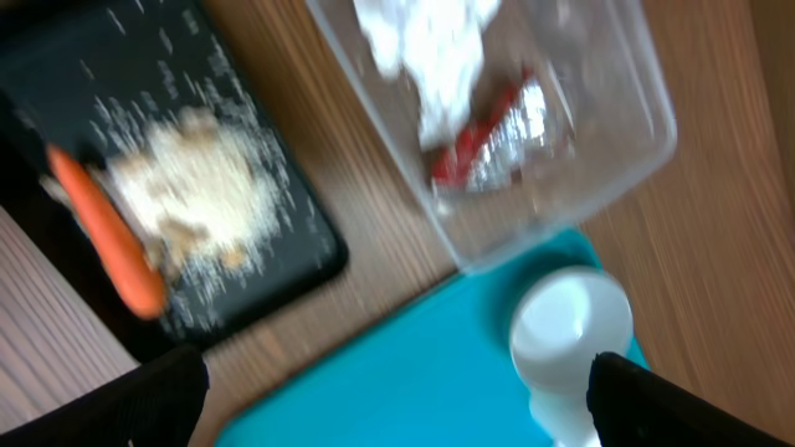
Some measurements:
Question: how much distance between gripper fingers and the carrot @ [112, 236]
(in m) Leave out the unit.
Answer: 0.295

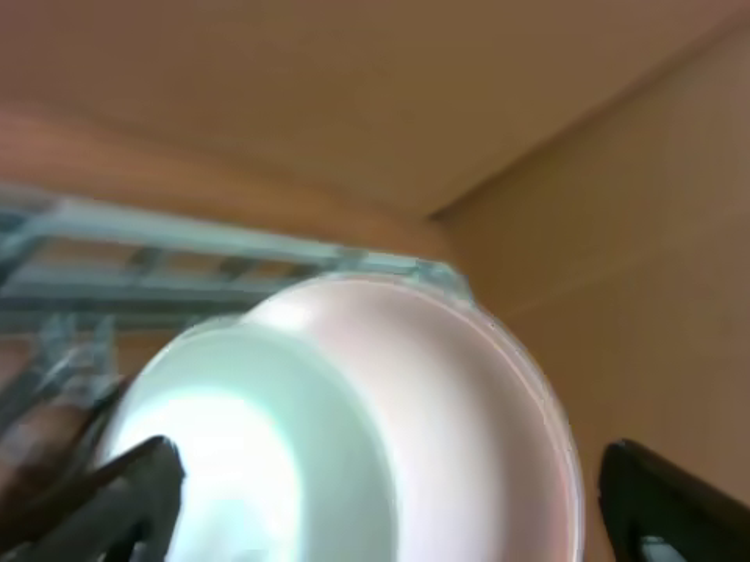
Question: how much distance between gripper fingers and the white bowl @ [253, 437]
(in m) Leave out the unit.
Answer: 0.173

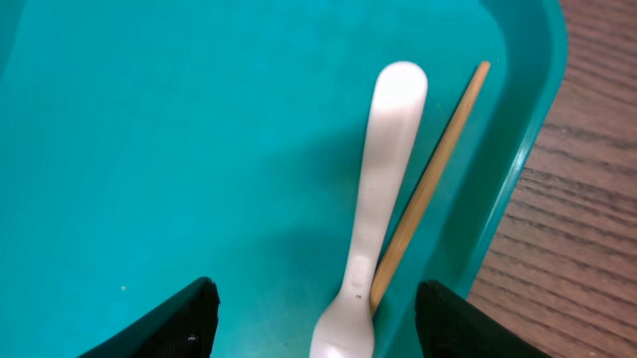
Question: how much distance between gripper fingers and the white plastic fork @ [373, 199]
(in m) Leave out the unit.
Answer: 0.054

